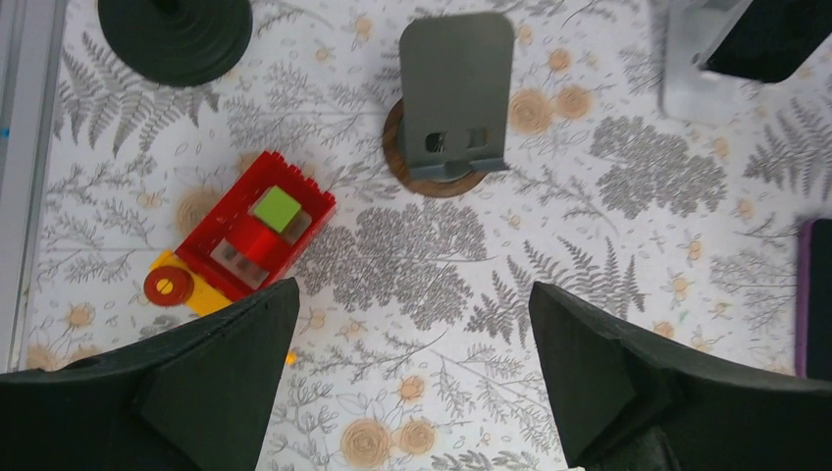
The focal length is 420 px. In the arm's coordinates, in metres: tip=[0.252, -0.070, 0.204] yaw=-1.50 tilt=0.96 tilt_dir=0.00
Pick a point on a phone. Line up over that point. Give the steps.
Phone: at (812, 329)
Going straight down, the gripper lands at: (390, 283)
Gap right in the picture ≈ 0.366 m
Gap up in the picture ≈ -0.041 m
Picture right, in the arm's axes = (cos(yaw), sin(yaw)) = (cos(-1.50), sin(-1.50)) = (0.071, -0.997)
Picture up, in the arm's axes = (-sin(yaw), cos(yaw)) = (0.997, 0.071)
Move = gap right · picture right + gap up · picture up = 0.366 · (0.071, -0.997) + (-0.041) · (0.997, 0.071) = (-0.015, -0.368) m
Goal = tip + move = (0.252, -0.070) + (-0.015, -0.368) = (0.237, -0.438) m
Distance to move = √((-0.015)² + (-0.368)²) = 0.368 m
Already lined up (within 0.02 m)? 0.368 ≥ 0.02, so no
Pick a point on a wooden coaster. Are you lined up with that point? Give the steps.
Wooden coaster: at (432, 188)
Going straight down, the gripper lands at: (390, 283)
Gap right in the picture ≈ 0.034 m
Gap up in the picture ≈ 0.077 m
Picture right, in the arm's axes = (cos(yaw), sin(yaw)) = (cos(-1.50), sin(-1.50)) = (0.071, -0.997)
Picture up, in the arm's axes = (-sin(yaw), cos(yaw)) = (0.997, 0.071)
Move = gap right · picture right + gap up · picture up = 0.034 · (0.071, -0.997) + 0.077 · (0.997, 0.071) = (0.079, -0.028) m
Goal = tip + move = (0.252, -0.070) + (0.079, -0.028) = (0.331, -0.098) m
Distance to move = √(0.079² + (-0.028)²) = 0.084 m
Lined up (within 0.02 m)? 0.084 ≥ 0.02, so no
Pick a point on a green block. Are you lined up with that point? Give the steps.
Green block: at (276, 211)
Going straight down, the gripper lands at: (390, 283)
Gap right in the picture ≈ -0.084 m
Gap up in the picture ≈ 0.053 m
Picture right, in the arm's axes = (cos(yaw), sin(yaw)) = (cos(-1.50), sin(-1.50)) = (0.071, -0.997)
Picture up, in the arm's axes = (-sin(yaw), cos(yaw)) = (0.997, 0.071)
Move = gap right · picture right + gap up · picture up = -0.084 · (0.071, -0.997) + 0.053 · (0.997, 0.071) = (0.047, 0.088) m
Goal = tip + move = (0.252, -0.070) + (0.047, 0.088) = (0.299, 0.018) m
Distance to move = √(0.047² + 0.088²) = 0.100 m
Lined up (within 0.02 m)? 0.100 ≥ 0.02, so no
